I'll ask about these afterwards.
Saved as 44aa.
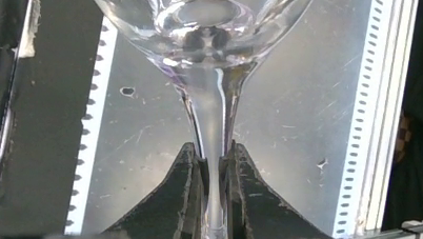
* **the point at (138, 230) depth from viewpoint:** 81 millimeters
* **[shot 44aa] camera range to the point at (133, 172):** 361 millimeters
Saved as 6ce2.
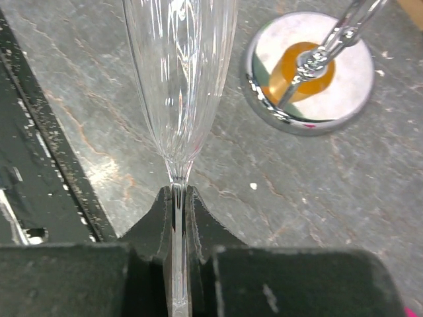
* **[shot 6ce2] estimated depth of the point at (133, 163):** 303 millimeters
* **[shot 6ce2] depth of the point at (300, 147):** 324 millimeters
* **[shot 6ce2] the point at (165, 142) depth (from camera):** 120 millimeters
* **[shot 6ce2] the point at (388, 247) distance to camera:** 309 millimeters
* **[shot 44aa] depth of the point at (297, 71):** 478 millimeters
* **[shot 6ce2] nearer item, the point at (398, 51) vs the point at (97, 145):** the point at (97, 145)
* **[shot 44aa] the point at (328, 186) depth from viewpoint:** 547 millimeters
